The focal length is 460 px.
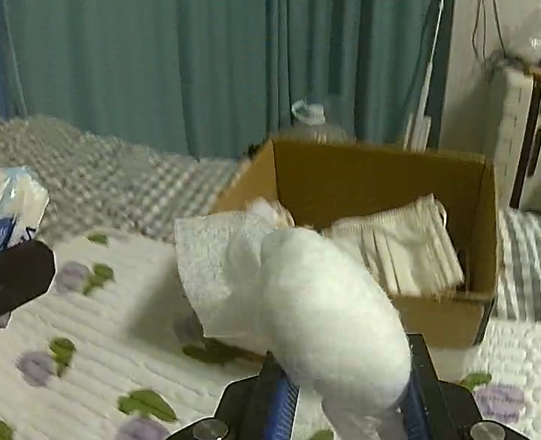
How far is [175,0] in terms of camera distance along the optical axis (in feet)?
4.821

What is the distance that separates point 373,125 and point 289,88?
18.54 inches

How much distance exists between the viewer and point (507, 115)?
151.1cm

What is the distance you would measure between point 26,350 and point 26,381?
4.0 cm

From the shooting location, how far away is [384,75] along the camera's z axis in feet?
6.843

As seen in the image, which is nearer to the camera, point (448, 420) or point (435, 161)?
point (448, 420)

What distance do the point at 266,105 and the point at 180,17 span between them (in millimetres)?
857

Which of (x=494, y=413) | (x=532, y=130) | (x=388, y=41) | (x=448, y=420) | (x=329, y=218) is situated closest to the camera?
(x=448, y=420)

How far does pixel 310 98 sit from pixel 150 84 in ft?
3.323

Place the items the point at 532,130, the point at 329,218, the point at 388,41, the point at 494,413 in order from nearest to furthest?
1. the point at 494,413
2. the point at 329,218
3. the point at 532,130
4. the point at 388,41

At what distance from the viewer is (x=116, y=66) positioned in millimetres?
1311

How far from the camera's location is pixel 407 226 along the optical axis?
0.336 m

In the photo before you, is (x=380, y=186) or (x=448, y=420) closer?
(x=448, y=420)

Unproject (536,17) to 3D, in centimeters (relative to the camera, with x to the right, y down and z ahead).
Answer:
(103.6, -83.3, 147.9)

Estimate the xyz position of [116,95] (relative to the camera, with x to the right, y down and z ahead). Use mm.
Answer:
(-494, -386, 1350)

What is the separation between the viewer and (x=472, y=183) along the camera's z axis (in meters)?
0.396

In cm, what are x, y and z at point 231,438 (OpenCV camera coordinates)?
(-0.9, 4.1, 7.9)

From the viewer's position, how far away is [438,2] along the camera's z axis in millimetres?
1831

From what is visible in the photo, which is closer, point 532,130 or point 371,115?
point 532,130

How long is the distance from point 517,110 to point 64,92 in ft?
5.006

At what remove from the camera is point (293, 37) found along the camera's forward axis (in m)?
2.147

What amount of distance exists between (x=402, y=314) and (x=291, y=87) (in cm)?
213.8

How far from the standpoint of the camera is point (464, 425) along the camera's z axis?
7.6 cm
